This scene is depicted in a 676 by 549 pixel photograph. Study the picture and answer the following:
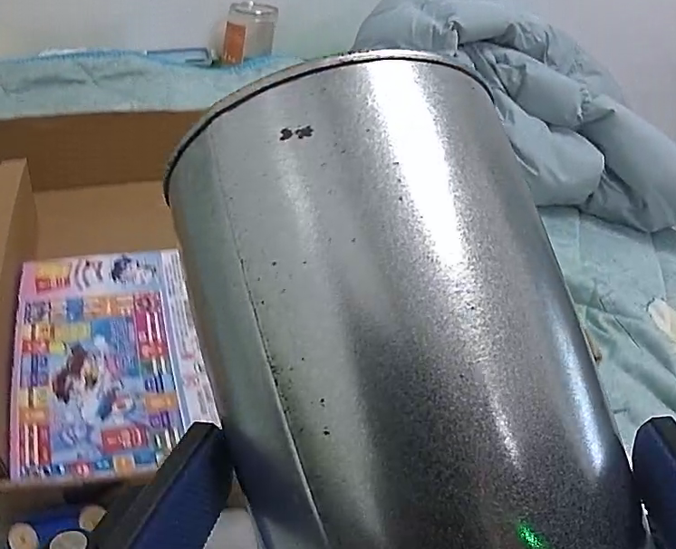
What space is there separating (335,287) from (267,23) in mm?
869

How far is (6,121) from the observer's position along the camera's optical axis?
43.3 centimetres

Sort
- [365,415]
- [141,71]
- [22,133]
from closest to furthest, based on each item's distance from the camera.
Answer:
[365,415]
[22,133]
[141,71]

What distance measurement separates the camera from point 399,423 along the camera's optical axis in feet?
0.278

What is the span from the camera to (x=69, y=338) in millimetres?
324

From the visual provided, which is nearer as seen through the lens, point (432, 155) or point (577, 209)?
point (432, 155)

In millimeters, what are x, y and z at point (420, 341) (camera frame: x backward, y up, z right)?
(-88, -11, 13)

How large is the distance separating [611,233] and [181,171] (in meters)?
0.637

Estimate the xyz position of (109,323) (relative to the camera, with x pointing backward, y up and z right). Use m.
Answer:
(-0.340, -0.031, -0.149)

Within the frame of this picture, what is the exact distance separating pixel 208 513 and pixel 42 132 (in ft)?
1.525

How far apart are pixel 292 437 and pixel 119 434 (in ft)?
0.761

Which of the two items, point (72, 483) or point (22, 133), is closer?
point (72, 483)

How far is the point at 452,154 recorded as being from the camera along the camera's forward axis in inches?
3.96

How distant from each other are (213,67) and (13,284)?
2.054ft

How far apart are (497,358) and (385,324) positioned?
0.019 metres

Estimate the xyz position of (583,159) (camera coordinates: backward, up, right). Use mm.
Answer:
(-597, 136, 283)

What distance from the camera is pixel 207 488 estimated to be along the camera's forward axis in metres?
0.103

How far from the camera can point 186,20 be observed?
33.94 inches

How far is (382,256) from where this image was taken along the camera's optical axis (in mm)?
92

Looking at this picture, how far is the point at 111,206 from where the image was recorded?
1.596 ft

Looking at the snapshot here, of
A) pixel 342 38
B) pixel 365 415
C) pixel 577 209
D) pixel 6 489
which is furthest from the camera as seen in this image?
pixel 342 38

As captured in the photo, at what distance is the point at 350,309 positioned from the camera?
90mm
